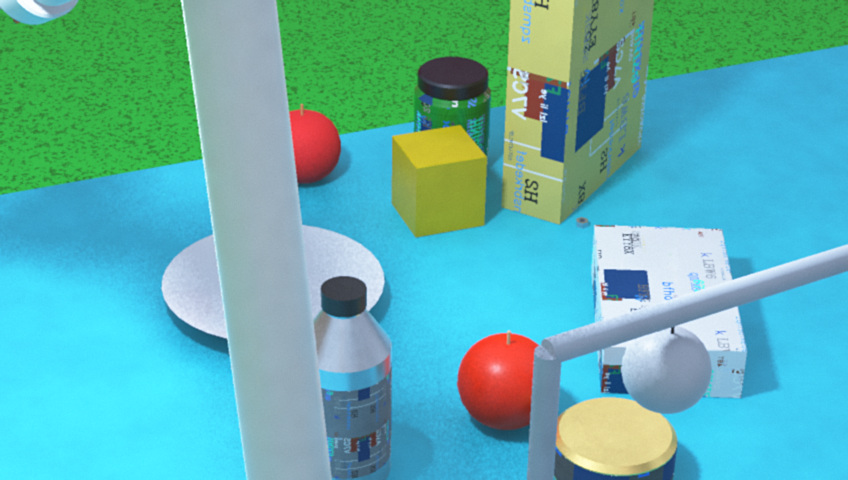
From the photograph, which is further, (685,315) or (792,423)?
(792,423)

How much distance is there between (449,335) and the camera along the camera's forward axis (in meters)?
1.369

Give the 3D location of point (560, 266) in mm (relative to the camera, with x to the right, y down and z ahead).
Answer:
(112, 22, 1458)

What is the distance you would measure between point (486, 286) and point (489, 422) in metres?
0.205

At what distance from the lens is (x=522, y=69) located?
1.463m

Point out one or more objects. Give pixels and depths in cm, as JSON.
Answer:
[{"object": "can", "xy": [614, 442], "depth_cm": 119.9}, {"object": "box", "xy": [438, 180], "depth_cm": 147.1}]

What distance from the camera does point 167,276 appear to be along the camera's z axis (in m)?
1.395

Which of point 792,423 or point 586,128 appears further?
point 586,128

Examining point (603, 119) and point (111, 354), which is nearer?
point (111, 354)

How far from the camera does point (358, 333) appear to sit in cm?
115.1

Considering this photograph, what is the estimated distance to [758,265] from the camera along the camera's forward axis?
1.464 m

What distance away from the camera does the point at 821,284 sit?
4.726 feet

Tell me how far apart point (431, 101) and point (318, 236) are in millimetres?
172

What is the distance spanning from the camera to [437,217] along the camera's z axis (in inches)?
58.64

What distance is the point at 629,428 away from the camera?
121.3 cm

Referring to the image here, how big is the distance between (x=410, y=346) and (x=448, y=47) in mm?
2343

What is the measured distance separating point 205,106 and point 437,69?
30.01 inches

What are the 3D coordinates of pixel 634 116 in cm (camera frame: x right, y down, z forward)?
(18.9, -11.1, 160.0)
